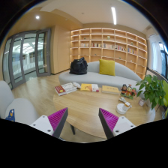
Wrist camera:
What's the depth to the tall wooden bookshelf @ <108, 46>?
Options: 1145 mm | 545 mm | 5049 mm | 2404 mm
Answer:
2404 mm
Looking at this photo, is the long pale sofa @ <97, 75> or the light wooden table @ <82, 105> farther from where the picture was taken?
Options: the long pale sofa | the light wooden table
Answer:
the long pale sofa
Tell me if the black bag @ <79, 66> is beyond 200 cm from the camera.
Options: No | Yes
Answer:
No
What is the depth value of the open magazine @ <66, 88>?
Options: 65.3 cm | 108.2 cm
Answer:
65.3 cm
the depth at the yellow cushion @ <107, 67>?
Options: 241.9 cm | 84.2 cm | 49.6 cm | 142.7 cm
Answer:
142.7 cm
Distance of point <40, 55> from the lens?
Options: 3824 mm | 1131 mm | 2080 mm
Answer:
2080 mm
